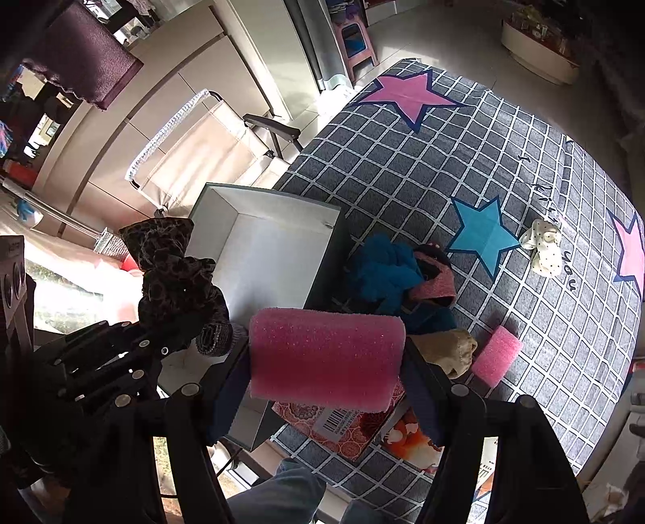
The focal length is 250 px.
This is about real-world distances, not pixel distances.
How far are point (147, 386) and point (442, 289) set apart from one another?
275mm

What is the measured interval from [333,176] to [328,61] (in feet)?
3.91

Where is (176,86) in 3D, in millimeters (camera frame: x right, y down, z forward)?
(-622, -793, 673)

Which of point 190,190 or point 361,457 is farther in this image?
point 190,190

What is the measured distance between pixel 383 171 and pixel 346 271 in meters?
0.17

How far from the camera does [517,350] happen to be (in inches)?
9.16

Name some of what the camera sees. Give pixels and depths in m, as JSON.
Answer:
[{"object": "pink foam block", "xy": [327, 355], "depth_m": 0.101}, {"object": "grey checked cloth", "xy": [423, 169], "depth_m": 0.342}, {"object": "flat red patterned carton", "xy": [343, 435], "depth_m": 0.150}]

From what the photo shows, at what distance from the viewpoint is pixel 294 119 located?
120.1 centimetres

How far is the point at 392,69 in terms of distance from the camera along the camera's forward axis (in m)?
0.42

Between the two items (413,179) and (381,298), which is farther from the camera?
(413,179)

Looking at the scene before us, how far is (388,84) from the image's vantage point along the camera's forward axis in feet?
1.31

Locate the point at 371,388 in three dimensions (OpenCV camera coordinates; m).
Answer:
(0.020, 0.049, 0.099)

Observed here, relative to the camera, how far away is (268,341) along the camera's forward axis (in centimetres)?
10.5

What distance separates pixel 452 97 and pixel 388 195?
30.3 centimetres

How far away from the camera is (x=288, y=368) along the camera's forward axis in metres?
0.10

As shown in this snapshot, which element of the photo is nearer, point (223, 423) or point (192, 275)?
point (223, 423)

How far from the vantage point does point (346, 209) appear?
0.36 metres

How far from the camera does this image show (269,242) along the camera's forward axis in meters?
0.36
